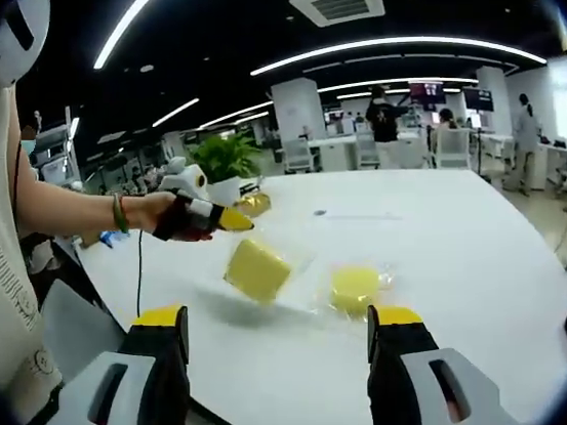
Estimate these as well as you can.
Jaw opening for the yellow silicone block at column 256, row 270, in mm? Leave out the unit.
82
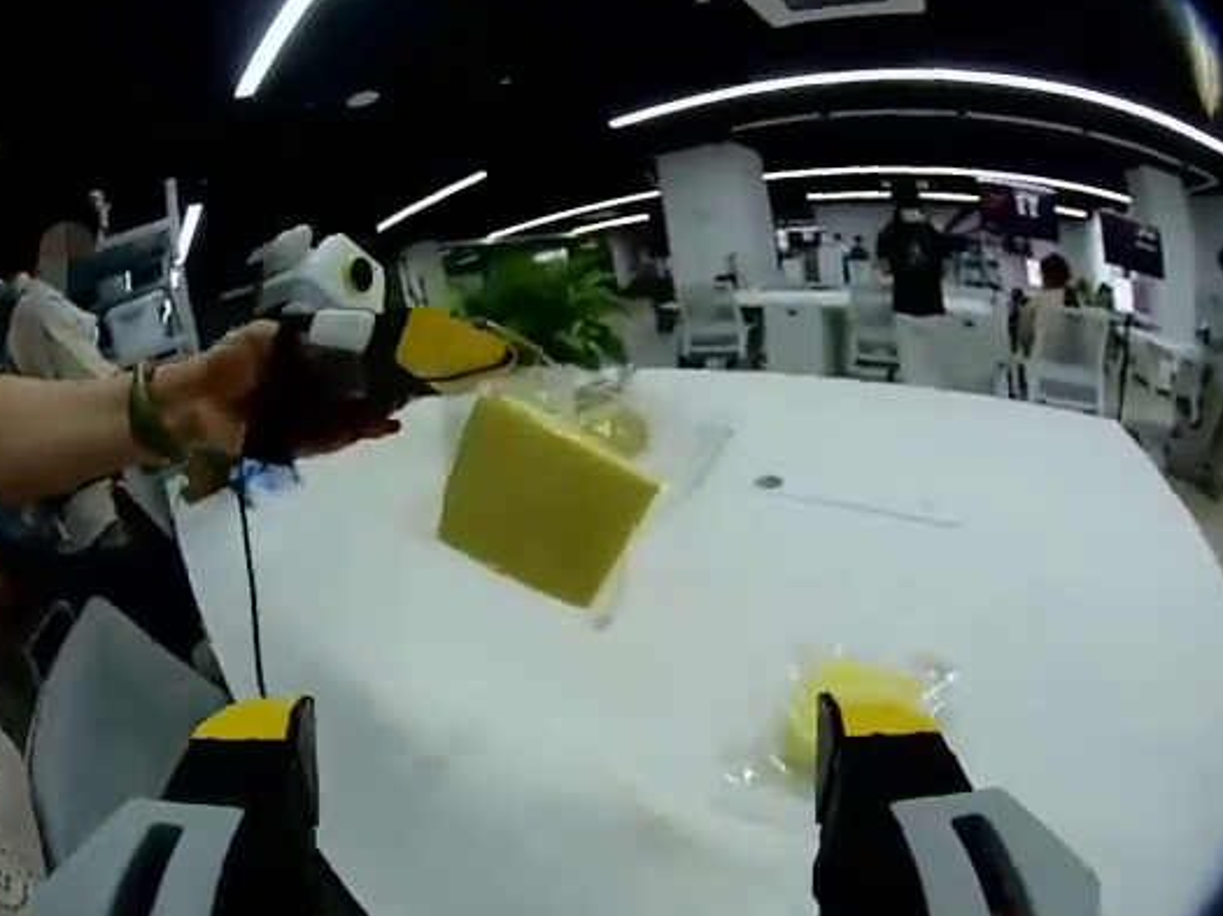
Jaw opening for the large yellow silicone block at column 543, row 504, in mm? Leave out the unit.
75
